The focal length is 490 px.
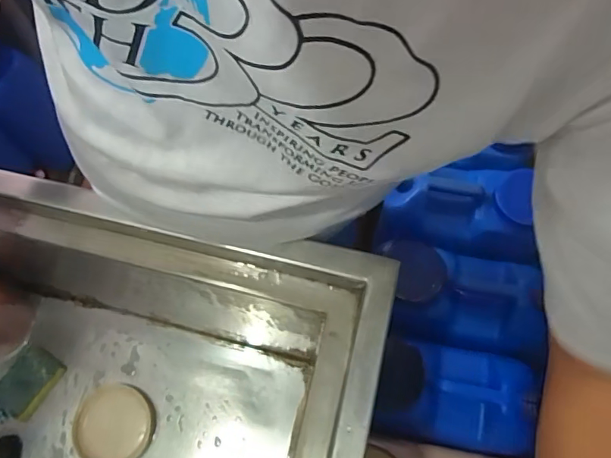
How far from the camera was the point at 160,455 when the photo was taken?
2.438 feet

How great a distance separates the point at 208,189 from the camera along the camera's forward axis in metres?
0.348

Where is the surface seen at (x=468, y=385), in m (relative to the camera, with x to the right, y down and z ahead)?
(0.275, 0.265, 0.850)

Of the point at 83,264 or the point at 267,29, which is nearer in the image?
the point at 267,29

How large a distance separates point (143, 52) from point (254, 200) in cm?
12.1

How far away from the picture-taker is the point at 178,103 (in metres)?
0.301

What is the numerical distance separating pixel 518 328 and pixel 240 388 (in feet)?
1.616

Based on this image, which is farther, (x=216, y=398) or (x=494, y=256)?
(x=494, y=256)

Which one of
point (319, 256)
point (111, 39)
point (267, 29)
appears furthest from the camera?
point (319, 256)

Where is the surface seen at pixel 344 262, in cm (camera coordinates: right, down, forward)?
(3.3, 2.9, 43.1)

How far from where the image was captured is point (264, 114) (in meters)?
0.280

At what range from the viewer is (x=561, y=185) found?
0.733 feet

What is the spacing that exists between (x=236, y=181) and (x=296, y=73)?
4.72 inches

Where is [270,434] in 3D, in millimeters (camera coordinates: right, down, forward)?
(-55, 317, 759)

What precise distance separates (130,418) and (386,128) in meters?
0.692

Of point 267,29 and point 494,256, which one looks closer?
point 267,29

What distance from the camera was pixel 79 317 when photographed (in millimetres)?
817

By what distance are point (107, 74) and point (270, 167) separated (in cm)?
11.8

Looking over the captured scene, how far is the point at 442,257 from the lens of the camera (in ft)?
3.098

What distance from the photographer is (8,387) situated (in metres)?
0.748

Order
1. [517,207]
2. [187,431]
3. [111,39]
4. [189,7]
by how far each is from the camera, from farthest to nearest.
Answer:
1. [517,207]
2. [187,431]
3. [111,39]
4. [189,7]

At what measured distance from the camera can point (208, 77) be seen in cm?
28.0
